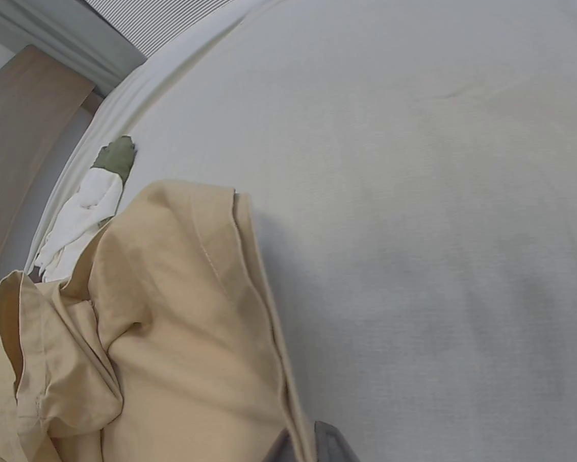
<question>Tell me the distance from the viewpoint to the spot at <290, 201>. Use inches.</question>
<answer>6.5 inches.</answer>
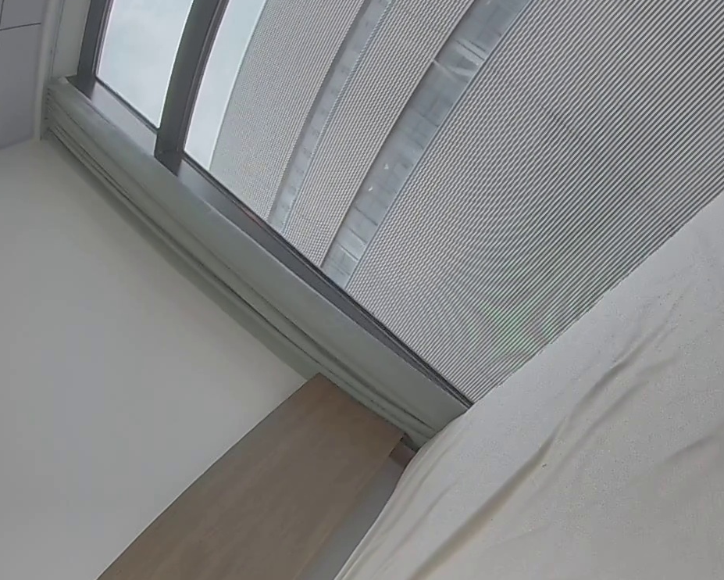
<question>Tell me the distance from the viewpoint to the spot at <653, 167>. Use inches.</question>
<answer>32.2 inches.</answer>
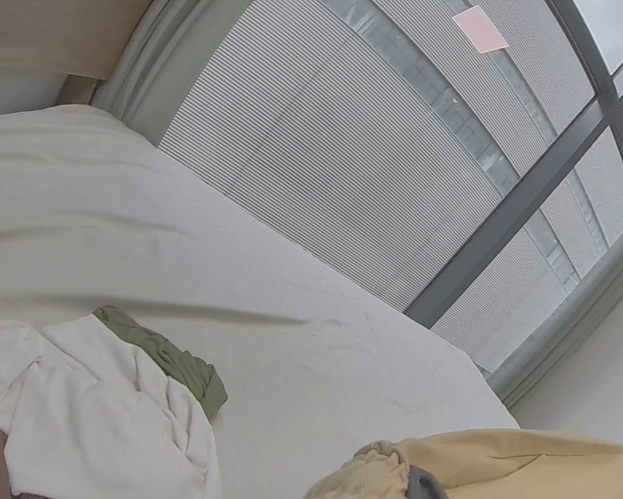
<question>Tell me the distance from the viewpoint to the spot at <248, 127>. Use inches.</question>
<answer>44.7 inches.</answer>
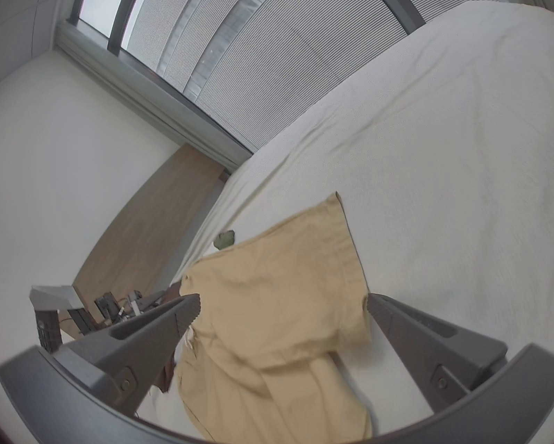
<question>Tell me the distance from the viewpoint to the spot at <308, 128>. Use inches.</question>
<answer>24.9 inches.</answer>
